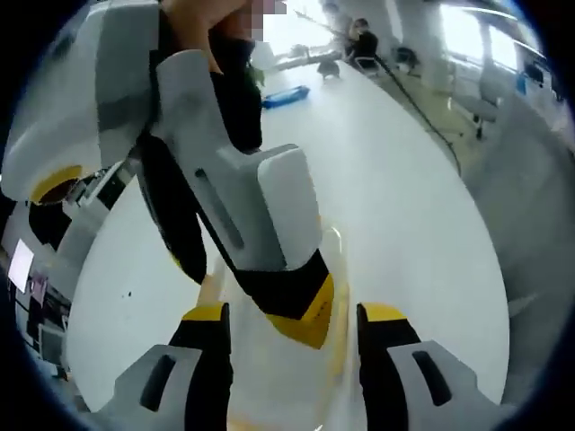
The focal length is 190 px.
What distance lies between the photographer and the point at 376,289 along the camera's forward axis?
0.168 metres

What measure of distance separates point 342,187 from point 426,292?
18.0cm

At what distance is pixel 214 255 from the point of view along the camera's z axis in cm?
25.1

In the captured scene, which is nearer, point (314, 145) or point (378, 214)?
point (378, 214)

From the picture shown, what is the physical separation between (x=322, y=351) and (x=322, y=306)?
0.121 meters

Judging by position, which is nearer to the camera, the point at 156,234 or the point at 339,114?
the point at 156,234

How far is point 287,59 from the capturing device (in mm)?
2790

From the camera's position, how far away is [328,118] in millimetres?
427

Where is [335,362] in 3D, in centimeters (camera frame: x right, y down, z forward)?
(3.9, 13.5, 13.4)

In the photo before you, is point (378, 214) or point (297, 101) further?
point (297, 101)

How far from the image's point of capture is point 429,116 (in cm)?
179.2

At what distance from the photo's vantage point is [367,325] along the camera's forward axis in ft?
0.248

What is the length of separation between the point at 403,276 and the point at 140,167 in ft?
0.758

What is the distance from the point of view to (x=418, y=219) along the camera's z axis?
0.200 meters

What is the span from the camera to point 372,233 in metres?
0.209

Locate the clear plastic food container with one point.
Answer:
(337,296)

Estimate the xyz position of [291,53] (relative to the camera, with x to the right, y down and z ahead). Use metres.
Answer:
(-0.033, -3.198, 2.742)

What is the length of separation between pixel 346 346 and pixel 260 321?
0.092 meters

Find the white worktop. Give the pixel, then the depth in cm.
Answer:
(395, 207), 22.0 cm
